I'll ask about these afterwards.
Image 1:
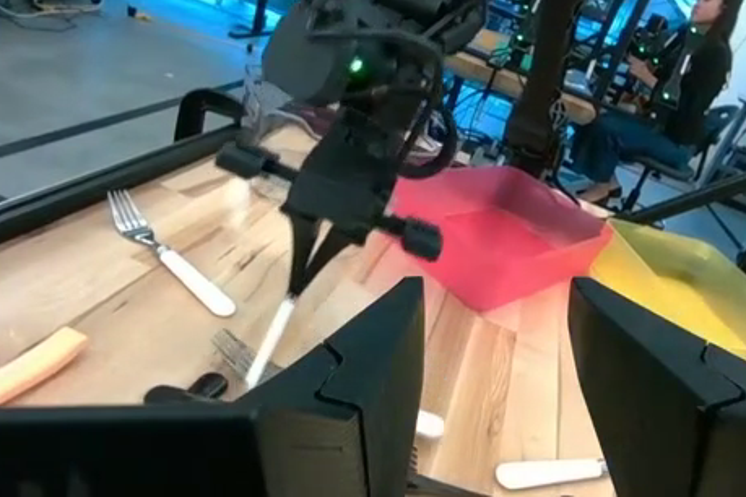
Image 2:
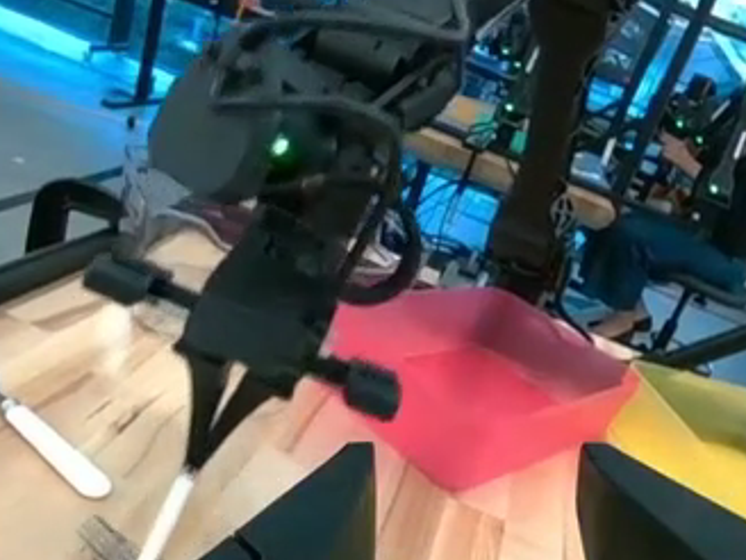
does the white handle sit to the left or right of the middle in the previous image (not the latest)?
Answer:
left
